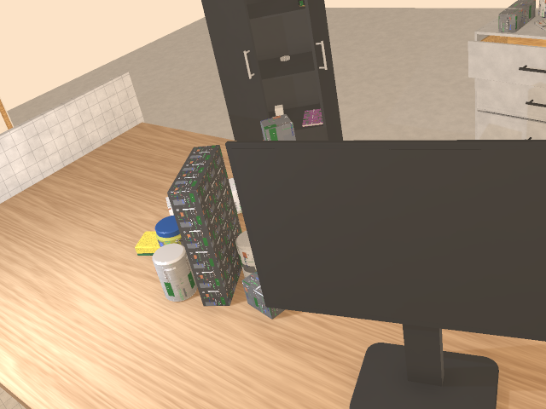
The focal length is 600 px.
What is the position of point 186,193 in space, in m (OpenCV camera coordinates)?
(-0.163, -0.020, 1.115)

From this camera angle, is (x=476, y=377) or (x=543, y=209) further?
(x=476, y=377)

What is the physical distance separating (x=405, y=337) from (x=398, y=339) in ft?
0.50

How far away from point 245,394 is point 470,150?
589 mm

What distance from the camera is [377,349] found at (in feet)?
3.51

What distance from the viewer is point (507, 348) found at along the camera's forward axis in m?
1.03

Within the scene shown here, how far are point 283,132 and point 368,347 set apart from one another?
0.59 metres

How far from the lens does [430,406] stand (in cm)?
95.0

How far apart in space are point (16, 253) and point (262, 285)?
3.002ft

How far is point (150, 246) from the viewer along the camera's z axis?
145.6 centimetres

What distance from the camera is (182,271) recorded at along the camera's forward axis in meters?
1.26

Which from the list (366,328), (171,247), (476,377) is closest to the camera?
(476,377)

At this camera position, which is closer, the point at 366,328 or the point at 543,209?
the point at 543,209

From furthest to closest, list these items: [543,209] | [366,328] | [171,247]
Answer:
[171,247]
[366,328]
[543,209]

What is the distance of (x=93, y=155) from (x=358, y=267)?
4.659 ft

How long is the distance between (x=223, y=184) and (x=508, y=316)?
638mm

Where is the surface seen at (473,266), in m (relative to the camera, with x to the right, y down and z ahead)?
(0.271, 0.083, 0.815)

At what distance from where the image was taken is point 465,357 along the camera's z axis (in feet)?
3.35

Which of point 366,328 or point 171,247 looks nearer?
point 366,328

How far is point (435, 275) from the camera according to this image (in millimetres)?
846

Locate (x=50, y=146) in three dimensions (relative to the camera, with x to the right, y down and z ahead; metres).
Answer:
(-0.742, -0.195, 1.969)

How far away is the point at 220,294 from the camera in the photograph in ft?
4.08

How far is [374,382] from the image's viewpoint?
1010mm
